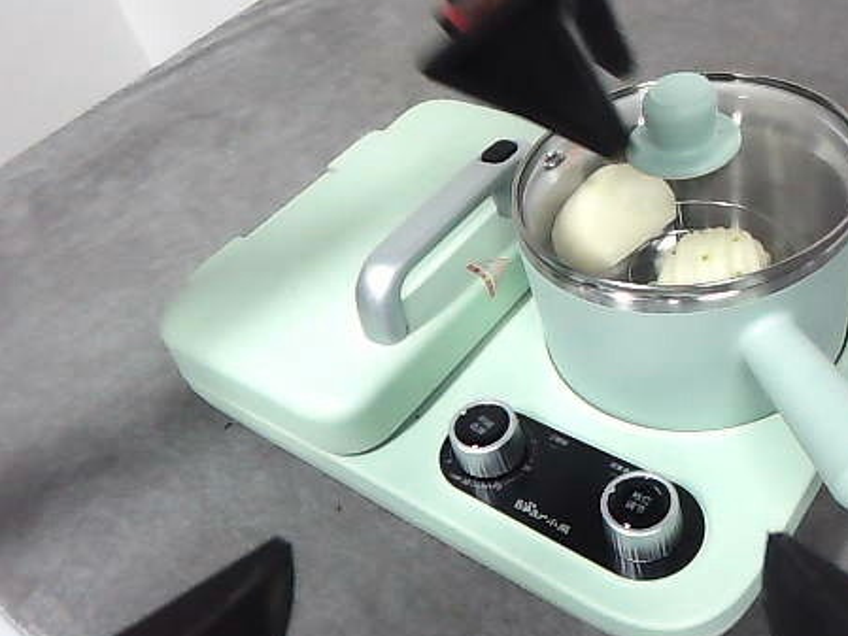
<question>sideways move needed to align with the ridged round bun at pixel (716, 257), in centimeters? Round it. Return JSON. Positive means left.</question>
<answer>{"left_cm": -8}</answer>
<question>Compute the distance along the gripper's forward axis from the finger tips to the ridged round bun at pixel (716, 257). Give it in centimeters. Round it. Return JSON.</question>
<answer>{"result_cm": 26}</answer>
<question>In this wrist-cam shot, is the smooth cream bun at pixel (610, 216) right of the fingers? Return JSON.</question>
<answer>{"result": true}</answer>
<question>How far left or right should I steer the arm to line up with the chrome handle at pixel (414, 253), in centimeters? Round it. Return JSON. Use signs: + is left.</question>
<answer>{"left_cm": 6}</answer>
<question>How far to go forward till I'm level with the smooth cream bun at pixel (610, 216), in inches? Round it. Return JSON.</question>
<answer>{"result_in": 12}</answer>
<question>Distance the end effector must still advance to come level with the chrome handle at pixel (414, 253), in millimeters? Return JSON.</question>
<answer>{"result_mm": 304}</answer>
